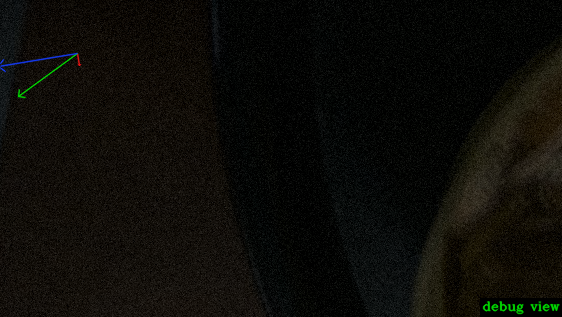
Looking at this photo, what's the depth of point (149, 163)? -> 152 mm
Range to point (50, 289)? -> 162 mm
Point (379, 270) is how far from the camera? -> 149 mm
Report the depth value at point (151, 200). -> 154 mm
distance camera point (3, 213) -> 157 mm
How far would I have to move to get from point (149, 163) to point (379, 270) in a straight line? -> 56 mm
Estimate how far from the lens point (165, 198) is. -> 154 mm
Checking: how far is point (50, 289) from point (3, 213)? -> 20 mm
